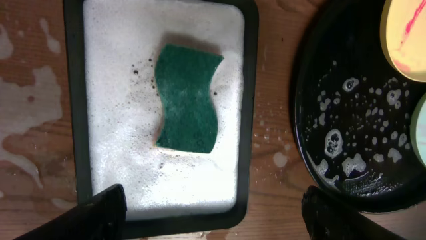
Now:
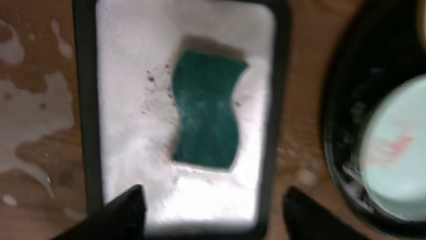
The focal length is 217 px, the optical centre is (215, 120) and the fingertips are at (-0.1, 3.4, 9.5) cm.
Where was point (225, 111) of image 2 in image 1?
[204, 100]
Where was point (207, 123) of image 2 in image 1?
[188, 111]
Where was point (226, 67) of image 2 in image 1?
[204, 60]
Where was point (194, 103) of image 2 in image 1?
[175, 92]
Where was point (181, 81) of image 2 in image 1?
[163, 72]
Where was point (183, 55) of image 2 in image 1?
[164, 49]
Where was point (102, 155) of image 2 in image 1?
[91, 143]
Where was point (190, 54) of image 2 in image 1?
[170, 47]
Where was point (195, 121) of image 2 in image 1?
[177, 108]
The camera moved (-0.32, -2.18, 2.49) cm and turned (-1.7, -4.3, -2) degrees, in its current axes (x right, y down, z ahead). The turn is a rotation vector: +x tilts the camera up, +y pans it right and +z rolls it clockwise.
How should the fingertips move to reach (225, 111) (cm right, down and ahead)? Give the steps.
Match in image 1: (204, 100)
Lens distortion: small
Corrected for the turn = (204, 100) rotated by (1.7, 4.3, 2) degrees = (221, 93)
Parallax in y = 93 - 111 = -18 px
Pixels from centre = 93 - 120 = -27 px
Depth = (focal length * move down - pixels from centre * move ahead) / parallax = (217 * (-2.18) - (-27) * 2.49) / (-18) = (-473.06 - (-67.23)) / (-18) = -405.83 / (-18) = 22.5 cm
Right of the camera = (x - centre x) * depth / focal length = (225 - 215) * 22.5 / 217 = 1.0 cm
Down from the camera = (y - centre y) * depth / focal length = (111 - 120) * 22.5 / 217 = -0.9 cm
Offset = (right, down, depth) - fingertips = (1.0, -0.9, 22.5) - (-0.1, 3.4, 9.5) = (1.1, -4.3, 13.0) cm
Would closing now pinch that exact spot? no
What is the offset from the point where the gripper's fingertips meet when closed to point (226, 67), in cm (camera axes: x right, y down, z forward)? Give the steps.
Match in image 1: (204, 60)
Lens distortion: small
Corrected for the turn = (204, 60) rotated by (1.7, 4.3, 2) degrees = (222, 53)
Parallax in y = 53 - 67 = -14 px
Pixels from centre = 53 - 120 = -67 px
Depth = (focal length * move down - pixels from centre * move ahead) / parallax = (217 * (-2.18) - (-67) * 2.49) / (-14) = (-473.06 - (-166.83)) / (-14) = -306.23 / (-14) = 21.9 cm
Right of the camera = (x - centre x) * depth / focal length = (226 - 215) * 21.9 / 217 = 1.1 cm
Down from the camera = (y - centre y) * depth / focal length = (67 - 120) * 21.9 / 217 = -5.3 cm
Offset = (right, down, depth) - fingertips = (1.1, -5.3, 21.9) - (-0.1, 3.4, 9.5) = (1.2, -8.7, 12.4) cm
Would closing now pinch that exact spot? no
